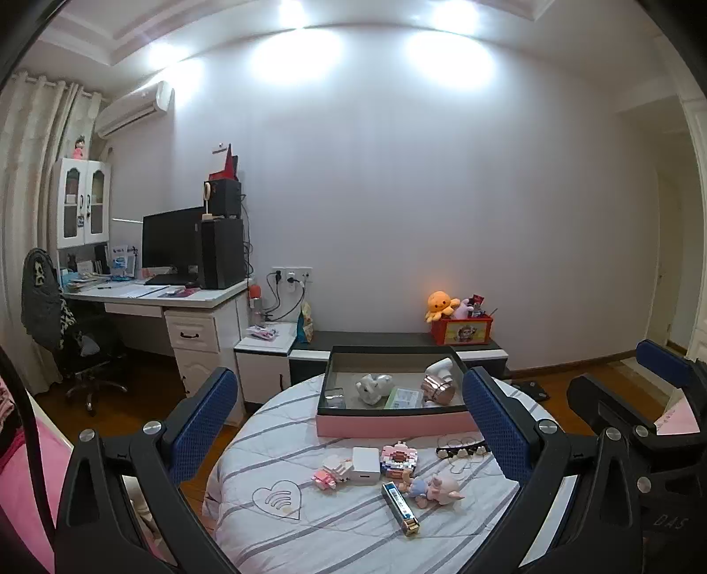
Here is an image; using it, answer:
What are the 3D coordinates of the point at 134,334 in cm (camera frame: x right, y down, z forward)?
(-183.5, 37.7, 180.0)

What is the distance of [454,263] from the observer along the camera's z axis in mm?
1513

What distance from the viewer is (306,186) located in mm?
1466

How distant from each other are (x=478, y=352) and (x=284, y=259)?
1.202 m

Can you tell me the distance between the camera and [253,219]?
4.973 ft

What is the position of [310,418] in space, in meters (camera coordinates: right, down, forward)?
(-0.062, 0.216, 0.422)

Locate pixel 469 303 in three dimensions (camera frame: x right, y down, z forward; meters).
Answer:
(0.738, 0.077, 1.523)

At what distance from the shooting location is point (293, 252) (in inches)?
60.85

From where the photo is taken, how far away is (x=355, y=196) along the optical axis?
1.464 meters

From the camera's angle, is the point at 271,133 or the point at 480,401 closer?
the point at 480,401

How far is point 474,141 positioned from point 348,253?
3.469ft

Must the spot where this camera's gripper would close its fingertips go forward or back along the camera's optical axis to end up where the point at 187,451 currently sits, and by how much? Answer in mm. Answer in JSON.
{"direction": "back", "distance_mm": 68}

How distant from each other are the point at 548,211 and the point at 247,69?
2.256m

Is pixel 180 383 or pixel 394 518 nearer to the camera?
pixel 394 518

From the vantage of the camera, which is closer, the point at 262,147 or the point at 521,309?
the point at 262,147

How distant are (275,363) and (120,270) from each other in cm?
152.6

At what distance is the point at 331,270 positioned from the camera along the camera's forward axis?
1557 millimetres

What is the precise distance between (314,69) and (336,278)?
137.2 centimetres

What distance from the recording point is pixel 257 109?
1374mm

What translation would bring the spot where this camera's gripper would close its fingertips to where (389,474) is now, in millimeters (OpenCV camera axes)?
(55, 206, 163)

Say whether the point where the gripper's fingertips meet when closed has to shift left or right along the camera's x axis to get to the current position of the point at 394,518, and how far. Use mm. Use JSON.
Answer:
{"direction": "right", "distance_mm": 55}

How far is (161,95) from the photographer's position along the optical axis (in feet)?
4.060

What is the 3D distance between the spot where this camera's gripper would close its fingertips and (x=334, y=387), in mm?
419

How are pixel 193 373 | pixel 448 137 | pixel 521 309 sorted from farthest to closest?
1. pixel 521 309
2. pixel 448 137
3. pixel 193 373

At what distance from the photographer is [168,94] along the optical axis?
1311 millimetres

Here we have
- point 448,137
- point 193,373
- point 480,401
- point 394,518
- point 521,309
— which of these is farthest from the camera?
point 521,309

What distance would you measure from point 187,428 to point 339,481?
0.966 feet
